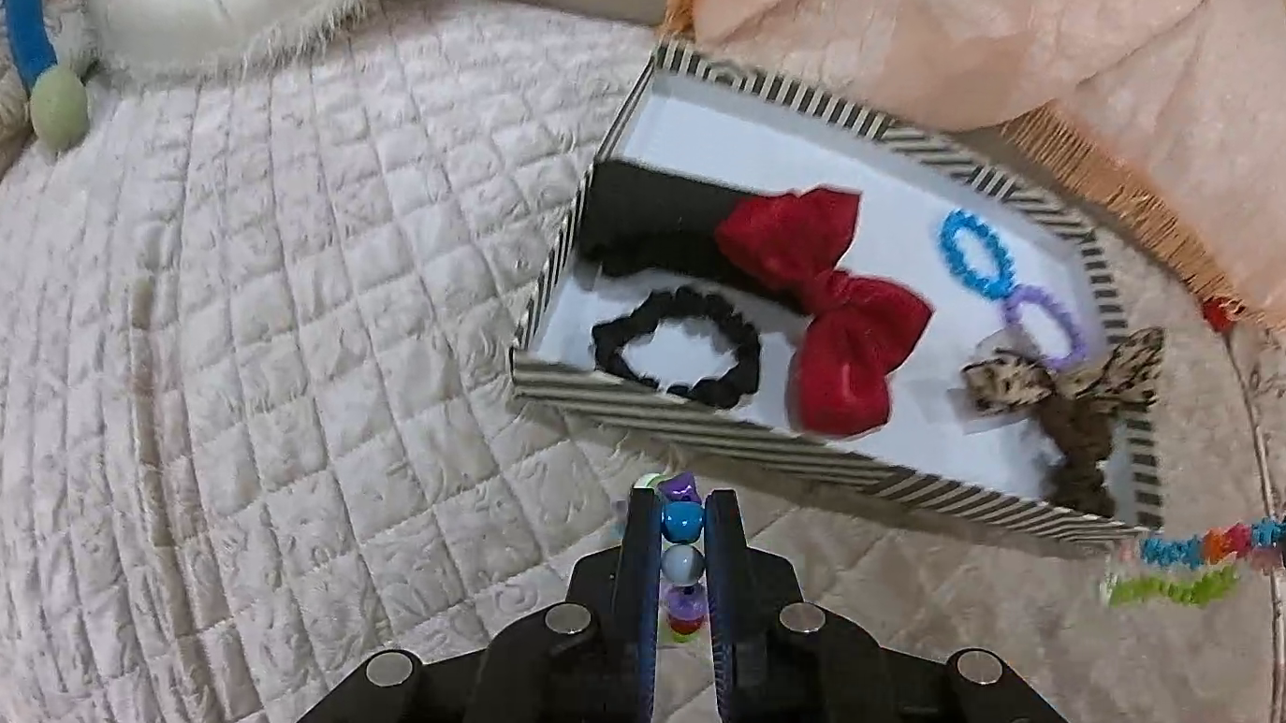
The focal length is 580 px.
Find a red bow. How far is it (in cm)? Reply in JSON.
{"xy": [791, 239], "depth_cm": 23.5}
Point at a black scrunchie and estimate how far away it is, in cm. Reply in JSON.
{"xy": [739, 332], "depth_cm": 24.3}
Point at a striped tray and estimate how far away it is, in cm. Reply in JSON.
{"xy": [583, 391], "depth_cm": 20.2}
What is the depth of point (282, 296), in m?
0.22
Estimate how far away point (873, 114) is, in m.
0.32
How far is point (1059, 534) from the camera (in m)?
0.23
